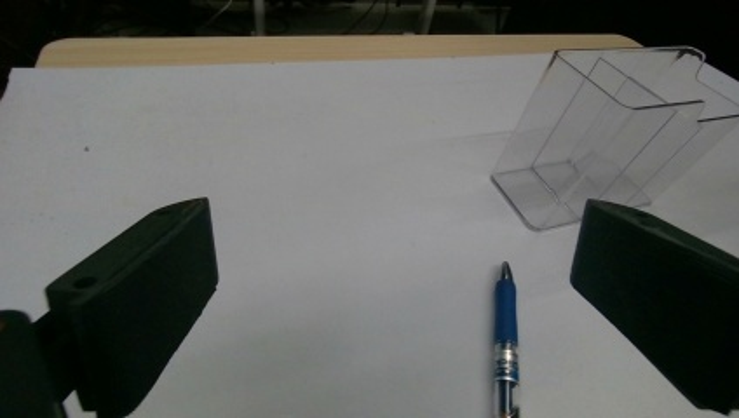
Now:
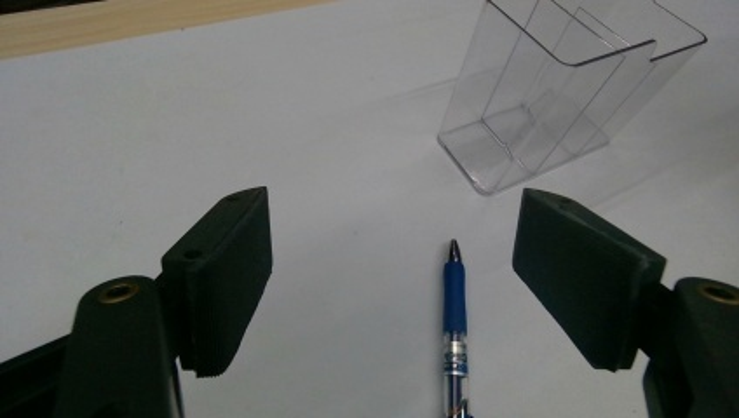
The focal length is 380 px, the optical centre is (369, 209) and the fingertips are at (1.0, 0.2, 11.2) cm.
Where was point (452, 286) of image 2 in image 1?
[504, 302]
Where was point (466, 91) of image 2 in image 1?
[518, 142]
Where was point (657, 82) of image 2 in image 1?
[697, 151]
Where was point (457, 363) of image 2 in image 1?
[509, 369]
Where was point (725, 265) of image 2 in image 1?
out of view
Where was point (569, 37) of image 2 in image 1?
[626, 90]
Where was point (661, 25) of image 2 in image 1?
[705, 97]
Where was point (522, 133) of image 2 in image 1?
[567, 183]
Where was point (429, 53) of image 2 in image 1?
[483, 110]
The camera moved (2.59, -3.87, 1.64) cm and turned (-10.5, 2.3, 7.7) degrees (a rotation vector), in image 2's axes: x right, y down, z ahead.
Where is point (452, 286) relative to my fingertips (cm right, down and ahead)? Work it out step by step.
Same point in image 1: (504, 302)
Lens distortion: small
With the camera's turn undone = (504, 302) rotated by (10.5, -2.3, -7.7) degrees = (490, 213)
Parallax in y = 213 - 286 = -73 px
Pixels from centre = 213 - 209 = 4 px
Depth = (focal length · move down - pixels from centre · move ahead) / parallax = (380 · (-3.87) - 4 · 1.64) / (-73) = (-1470.6 - 6.56) / (-73) = -1477.16 / (-73) = 20.2 cm
Right of the camera = (x - centre x) · depth / focal length = (452 - 369) · 20.2 / 380 = 4.4 cm
Down from the camera = (y - centre y) · depth / focal length = (286 - 209) · 20.2 / 380 = 4.1 cm
From the fingertips = (right, down, depth) - fingertips = (4.4, 4.1, 20.2) - (1.0, 0.2, 11.2) = (3.4, 3.9, 9.0) cm
If I closed now, would that point be between the fingertips? no
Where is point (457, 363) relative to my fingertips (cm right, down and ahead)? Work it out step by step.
Same point in image 1: (509, 369)
Lens distortion: small
With the camera's turn undone = (509, 369) rotated by (10.5, -2.3, -7.7) degrees = (499, 273)
Parallax in y = 273 - 363 = -90 px
Pixels from centre = 273 - 209 = 64 px
Depth = (focal length · move down - pixels from centre · move ahead) / parallax = (380 · (-3.87) - 64 · 1.64) / (-90) = (-1470.6 - 104.96) / (-90) = -1575.56 / (-90) = 17.5 cm
Right of the camera = (x - centre x) · depth / focal length = (457 - 369) · 17.5 / 380 = 4.1 cm
Down from the camera = (y - centre y) · depth / focal length = (363 - 209) · 17.5 / 380 = 7.1 cm
From the fingertips = (right, down, depth) - fingertips = (4.1, 7.1, 17.5) - (1.0, 0.2, 11.2) = (3.1, 6.9, 6.3) cm
If I closed now, would that point be between the fingertips? no
